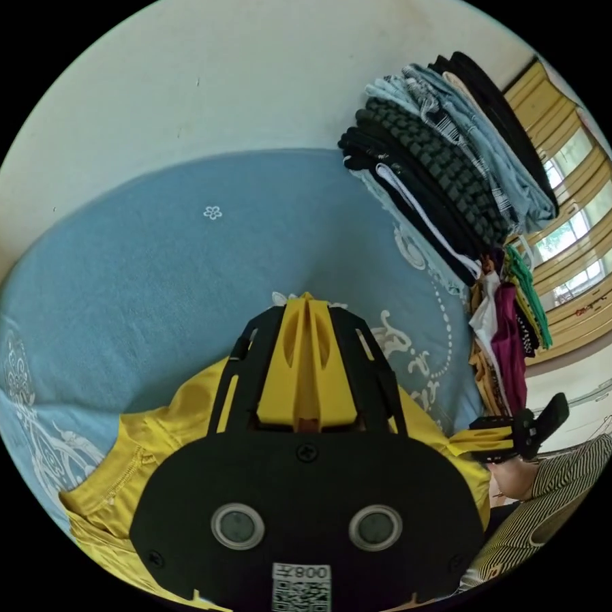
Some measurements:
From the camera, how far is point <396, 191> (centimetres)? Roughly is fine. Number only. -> 35
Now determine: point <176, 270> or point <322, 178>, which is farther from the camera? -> point <322, 178>
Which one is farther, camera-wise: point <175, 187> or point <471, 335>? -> point <471, 335>
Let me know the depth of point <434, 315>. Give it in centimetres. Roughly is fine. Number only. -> 32
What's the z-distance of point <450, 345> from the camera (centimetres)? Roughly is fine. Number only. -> 31
